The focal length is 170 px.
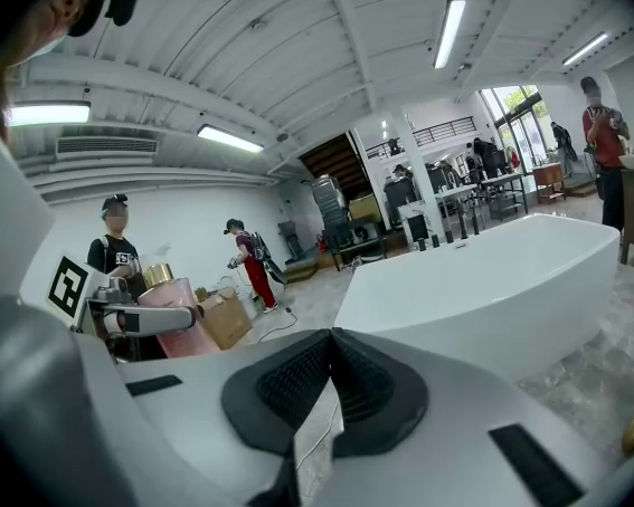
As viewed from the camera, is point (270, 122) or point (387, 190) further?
point (387, 190)

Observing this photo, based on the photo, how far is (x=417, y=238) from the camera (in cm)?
250.0

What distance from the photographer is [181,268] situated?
230.1 cm

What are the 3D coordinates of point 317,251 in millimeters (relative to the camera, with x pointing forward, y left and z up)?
(4414, 2, 42)

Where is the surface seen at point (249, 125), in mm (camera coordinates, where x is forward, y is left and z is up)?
(2200, 1094, 1994)

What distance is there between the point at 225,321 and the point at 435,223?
3.589 metres

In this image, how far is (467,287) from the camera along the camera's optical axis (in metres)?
0.486

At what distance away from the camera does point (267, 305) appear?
8.588 feet

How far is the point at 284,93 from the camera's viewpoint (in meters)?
1.772

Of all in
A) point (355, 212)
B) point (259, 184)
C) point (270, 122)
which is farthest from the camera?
point (259, 184)

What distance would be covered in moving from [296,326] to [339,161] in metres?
3.911

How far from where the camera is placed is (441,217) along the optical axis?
2558mm

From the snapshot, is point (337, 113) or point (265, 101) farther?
point (337, 113)

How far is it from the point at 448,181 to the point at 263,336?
13.334ft

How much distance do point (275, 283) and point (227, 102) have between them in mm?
2989

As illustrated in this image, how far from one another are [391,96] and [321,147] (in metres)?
1.893

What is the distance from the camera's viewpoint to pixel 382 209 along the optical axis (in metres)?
3.223

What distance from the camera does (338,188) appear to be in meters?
3.691

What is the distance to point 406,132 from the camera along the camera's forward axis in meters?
2.393

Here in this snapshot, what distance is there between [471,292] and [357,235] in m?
3.016

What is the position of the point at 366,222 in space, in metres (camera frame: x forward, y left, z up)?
(2.767, -0.835, 0.523)

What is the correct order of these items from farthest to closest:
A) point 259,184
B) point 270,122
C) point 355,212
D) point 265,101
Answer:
point 259,184 → point 355,212 → point 270,122 → point 265,101

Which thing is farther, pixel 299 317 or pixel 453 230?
pixel 453 230
